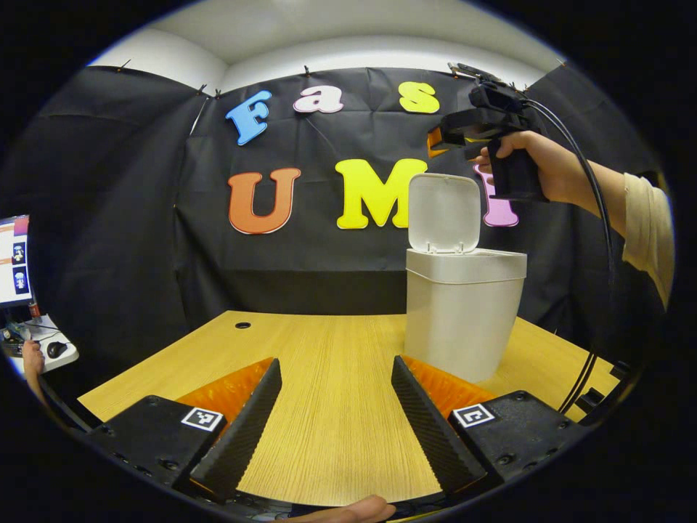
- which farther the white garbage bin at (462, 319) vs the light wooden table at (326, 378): the light wooden table
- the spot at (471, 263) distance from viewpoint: 12 in
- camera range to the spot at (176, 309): 31 in
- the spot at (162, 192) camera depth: 28 in
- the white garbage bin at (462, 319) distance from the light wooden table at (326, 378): 11 in
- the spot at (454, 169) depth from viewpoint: 33 in
